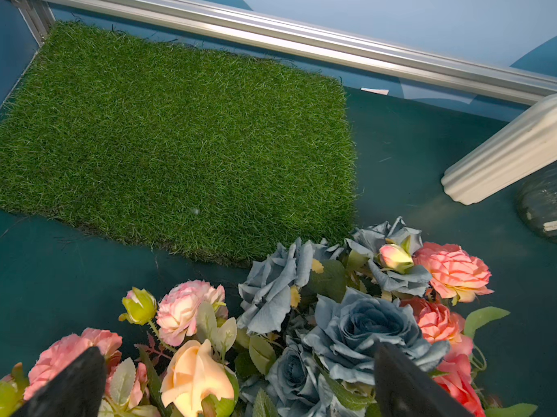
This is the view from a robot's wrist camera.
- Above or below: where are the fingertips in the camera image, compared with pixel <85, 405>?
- Above.
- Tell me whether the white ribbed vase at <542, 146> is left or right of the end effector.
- Right.
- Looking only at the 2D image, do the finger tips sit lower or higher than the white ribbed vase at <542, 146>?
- Lower.
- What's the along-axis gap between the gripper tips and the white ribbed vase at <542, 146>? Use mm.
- 214 millimeters.
